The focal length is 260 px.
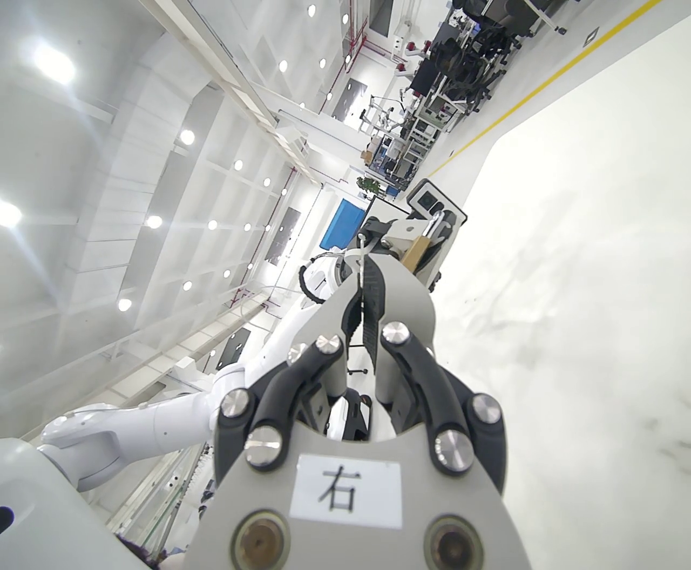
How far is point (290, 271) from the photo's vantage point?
6.19 m

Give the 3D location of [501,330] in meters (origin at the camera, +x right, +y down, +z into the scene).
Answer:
(0.162, 0.064, 0.286)

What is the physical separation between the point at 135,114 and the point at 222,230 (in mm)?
2431

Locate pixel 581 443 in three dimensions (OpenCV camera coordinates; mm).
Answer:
(147, 112, 160)

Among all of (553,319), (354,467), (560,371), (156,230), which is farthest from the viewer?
(156,230)

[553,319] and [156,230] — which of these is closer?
[553,319]

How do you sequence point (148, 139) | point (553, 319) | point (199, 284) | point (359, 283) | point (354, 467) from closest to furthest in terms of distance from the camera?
1. point (354, 467)
2. point (359, 283)
3. point (553, 319)
4. point (148, 139)
5. point (199, 284)

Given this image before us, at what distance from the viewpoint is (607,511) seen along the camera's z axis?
12.8cm

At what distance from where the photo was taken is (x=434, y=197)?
0.883 feet

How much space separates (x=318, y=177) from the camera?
6054 millimetres

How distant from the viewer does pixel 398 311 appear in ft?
0.33

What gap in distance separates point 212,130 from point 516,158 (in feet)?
14.78

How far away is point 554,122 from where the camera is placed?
14.30 inches

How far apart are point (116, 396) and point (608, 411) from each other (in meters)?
5.44

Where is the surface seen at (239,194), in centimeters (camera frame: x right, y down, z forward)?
(-220.6, -150.3, 493.9)

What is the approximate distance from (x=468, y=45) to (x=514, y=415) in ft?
14.98

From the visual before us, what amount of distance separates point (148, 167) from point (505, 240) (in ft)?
13.47

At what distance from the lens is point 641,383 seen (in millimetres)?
143

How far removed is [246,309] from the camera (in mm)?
5996

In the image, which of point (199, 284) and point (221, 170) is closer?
point (221, 170)

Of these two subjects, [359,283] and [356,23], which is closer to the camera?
[359,283]

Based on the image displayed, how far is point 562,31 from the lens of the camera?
6.815ft

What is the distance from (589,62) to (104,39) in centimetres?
400.7
